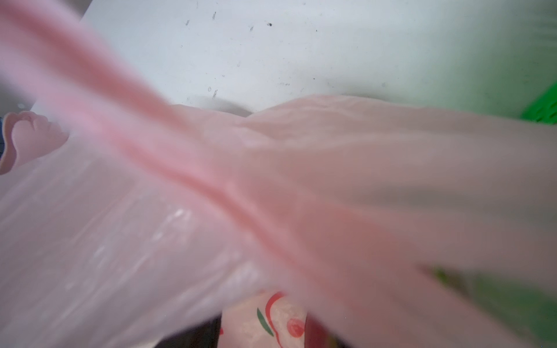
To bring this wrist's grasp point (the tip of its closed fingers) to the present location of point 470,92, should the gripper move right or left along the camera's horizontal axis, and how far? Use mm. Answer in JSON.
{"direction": "right", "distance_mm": 187}

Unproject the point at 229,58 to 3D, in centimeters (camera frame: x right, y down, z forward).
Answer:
(-6.0, -13.2, 24.4)

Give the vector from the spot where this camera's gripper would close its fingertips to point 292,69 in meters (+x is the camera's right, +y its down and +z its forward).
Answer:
(0.018, -0.160, 0.130)

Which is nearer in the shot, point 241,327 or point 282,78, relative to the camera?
point 241,327

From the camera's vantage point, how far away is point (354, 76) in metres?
0.211

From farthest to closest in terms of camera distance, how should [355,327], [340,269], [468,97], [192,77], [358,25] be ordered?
[192,77] → [358,25] → [468,97] → [340,269] → [355,327]

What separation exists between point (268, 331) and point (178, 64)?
30.1cm

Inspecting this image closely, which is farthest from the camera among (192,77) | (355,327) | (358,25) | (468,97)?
(192,77)

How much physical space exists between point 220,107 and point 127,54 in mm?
178

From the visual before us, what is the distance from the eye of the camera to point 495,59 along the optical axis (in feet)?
0.626

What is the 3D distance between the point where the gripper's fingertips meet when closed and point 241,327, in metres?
0.115

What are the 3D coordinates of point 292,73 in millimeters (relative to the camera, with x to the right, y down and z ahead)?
(17, -105, 223)

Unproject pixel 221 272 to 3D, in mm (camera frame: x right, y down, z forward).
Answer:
(-49, 82, 171)

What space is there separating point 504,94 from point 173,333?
29.6 centimetres

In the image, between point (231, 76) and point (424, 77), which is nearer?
point (424, 77)

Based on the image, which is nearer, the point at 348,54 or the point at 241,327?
the point at 241,327

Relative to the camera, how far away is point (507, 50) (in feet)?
0.626

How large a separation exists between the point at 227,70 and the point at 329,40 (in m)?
0.125

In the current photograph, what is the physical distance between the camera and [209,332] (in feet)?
0.251

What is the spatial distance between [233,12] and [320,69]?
147mm

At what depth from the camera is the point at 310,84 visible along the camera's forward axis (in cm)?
21.6

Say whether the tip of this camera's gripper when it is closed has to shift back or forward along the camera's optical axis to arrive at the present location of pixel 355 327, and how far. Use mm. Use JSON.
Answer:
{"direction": "back", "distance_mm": 29}

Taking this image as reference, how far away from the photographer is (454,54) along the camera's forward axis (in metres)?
0.199

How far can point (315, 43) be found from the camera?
0.749 feet

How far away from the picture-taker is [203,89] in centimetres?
23.9

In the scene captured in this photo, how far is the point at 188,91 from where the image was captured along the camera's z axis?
0.794ft

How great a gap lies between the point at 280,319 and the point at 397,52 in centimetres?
27.3
